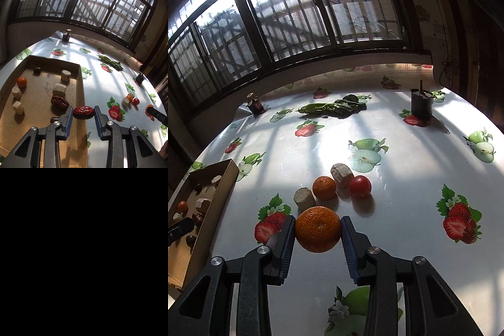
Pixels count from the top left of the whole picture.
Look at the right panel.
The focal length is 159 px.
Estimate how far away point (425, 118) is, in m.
0.288
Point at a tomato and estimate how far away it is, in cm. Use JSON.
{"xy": [360, 186], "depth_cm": 19.9}
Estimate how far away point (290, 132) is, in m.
0.399
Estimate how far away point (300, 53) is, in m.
1.029
